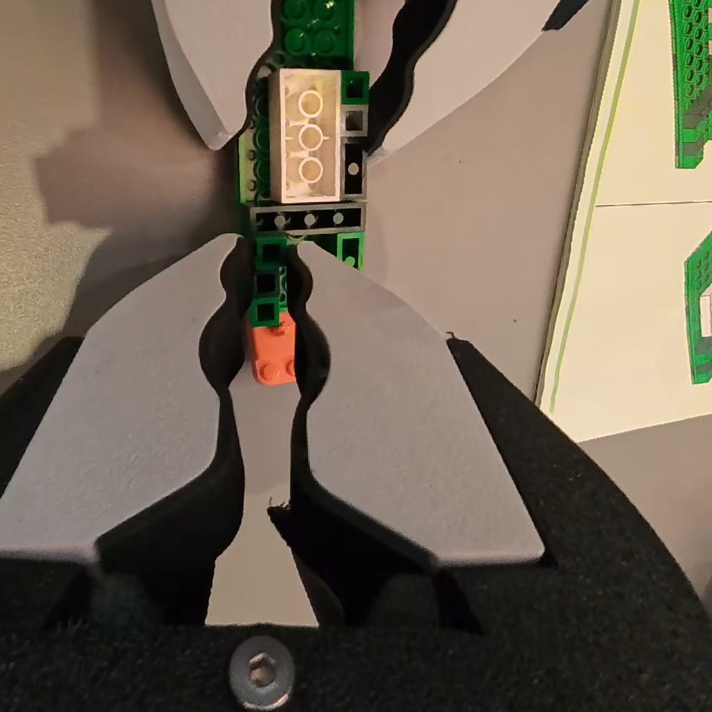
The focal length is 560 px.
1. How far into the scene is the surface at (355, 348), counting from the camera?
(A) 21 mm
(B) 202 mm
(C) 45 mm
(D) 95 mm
D
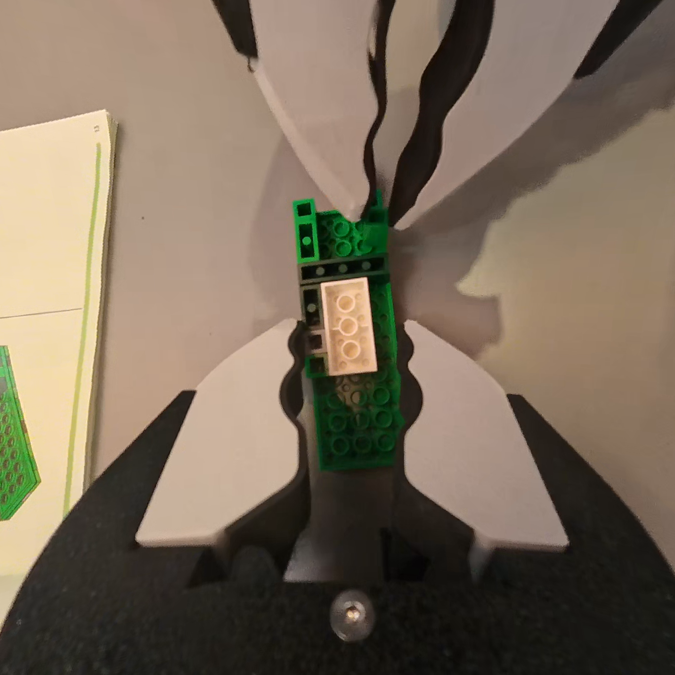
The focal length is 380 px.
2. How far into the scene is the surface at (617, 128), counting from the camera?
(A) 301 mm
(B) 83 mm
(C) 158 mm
C
